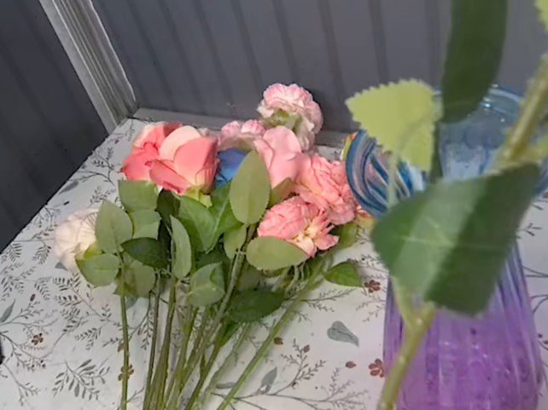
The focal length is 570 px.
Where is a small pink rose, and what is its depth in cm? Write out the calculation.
Position in the image: (295, 222)
Opposite edges: (268, 209), (334, 235)
Size in the image = sqrt((334 - 268)**2 + (235 - 209)**2) = 71 px
Physical size ~ 6.1 cm
Depth = focal length * physical size / size in the image = 570 * 6.1 / 71 = 49.0 cm
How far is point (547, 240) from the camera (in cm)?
49.4
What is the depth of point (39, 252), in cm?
71.1
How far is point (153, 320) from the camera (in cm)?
58.1
